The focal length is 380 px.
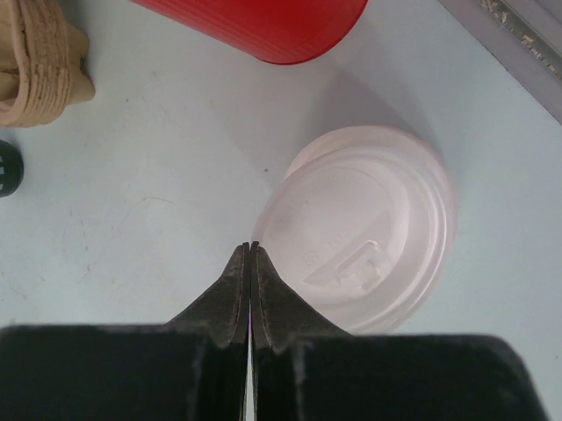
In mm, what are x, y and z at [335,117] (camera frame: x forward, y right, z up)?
(246, 35, 60)

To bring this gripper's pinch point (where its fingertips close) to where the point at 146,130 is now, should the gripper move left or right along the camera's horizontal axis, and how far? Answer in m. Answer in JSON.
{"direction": "left", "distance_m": 0.104}

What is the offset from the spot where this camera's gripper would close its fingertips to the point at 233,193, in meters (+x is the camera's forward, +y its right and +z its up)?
(0.138, -0.025, 0.030)

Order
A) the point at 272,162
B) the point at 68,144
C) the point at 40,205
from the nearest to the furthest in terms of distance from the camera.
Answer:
1. the point at 272,162
2. the point at 68,144
3. the point at 40,205

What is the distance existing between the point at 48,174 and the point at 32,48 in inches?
6.27

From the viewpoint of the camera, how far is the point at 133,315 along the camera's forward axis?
0.354 m

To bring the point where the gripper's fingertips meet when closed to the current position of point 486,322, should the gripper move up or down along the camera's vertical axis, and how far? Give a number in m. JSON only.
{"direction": "down", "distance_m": 0.047}

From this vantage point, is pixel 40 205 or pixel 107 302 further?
pixel 40 205

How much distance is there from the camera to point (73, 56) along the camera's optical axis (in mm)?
316

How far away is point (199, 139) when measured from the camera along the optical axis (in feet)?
0.968

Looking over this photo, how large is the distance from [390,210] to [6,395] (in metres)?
0.159

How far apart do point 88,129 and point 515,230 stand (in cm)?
35.3

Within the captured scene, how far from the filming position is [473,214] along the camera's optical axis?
21.8 cm

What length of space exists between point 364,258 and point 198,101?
0.623 ft

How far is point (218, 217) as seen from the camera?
0.970ft

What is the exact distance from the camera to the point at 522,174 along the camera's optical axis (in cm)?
20.7

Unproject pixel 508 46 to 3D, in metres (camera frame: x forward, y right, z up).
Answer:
(0.205, 0.119, 0.086)

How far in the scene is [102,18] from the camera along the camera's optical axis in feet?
1.073

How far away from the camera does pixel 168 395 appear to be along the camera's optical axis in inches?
1.18

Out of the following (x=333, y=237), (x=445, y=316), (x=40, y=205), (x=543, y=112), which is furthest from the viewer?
(x=40, y=205)

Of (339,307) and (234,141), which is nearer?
(339,307)

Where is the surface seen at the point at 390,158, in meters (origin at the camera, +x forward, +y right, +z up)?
(0.162, 0.045, 0.022)

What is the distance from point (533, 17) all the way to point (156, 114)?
259 mm

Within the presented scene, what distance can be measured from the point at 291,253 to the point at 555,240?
0.144 metres

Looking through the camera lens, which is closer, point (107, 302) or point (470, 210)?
point (470, 210)

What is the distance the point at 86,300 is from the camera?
0.383m

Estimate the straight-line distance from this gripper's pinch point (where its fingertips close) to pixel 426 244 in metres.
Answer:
0.080
